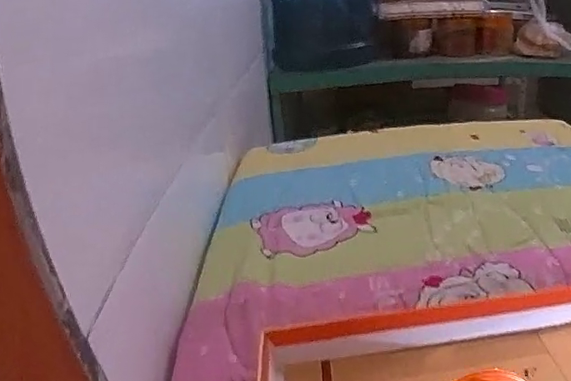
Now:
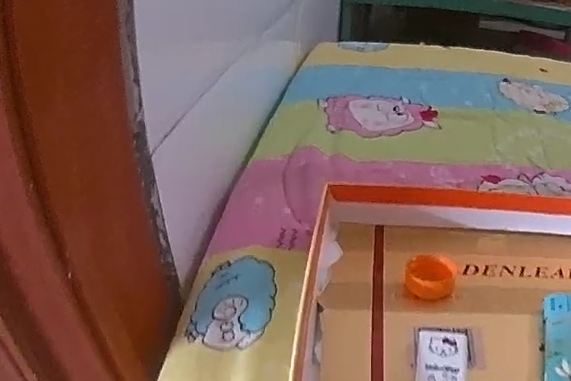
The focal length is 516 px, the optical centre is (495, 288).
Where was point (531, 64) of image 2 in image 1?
[461, 132]
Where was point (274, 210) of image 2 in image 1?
[221, 359]
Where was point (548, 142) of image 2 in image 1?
[487, 222]
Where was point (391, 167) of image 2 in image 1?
[330, 287]
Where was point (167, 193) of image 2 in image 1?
[110, 368]
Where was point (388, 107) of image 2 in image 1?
[320, 215]
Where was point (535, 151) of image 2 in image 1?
[473, 235]
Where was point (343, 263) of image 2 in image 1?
out of view
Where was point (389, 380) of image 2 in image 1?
out of view
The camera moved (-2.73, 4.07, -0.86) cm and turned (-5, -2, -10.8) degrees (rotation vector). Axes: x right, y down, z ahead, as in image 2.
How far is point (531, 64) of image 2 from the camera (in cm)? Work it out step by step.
Same point in image 1: (461, 132)
Lens distortion: too large to triangulate
Depth ≈ 70.2 cm
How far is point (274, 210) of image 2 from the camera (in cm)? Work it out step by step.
Same point in image 1: (221, 359)
Lens distortion: too large to triangulate
Depth ≈ 33.8 cm
